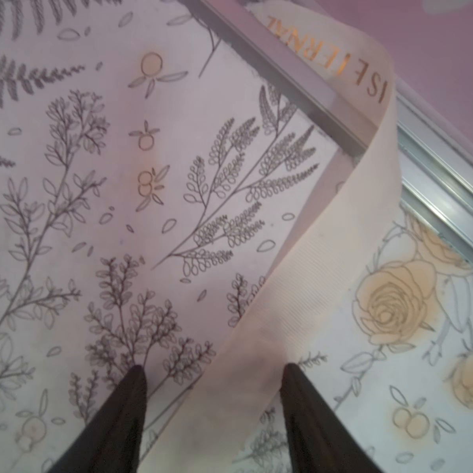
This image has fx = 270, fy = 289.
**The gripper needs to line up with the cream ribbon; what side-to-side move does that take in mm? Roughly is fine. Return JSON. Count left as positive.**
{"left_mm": 5}

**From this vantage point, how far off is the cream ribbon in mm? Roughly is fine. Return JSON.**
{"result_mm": 98}

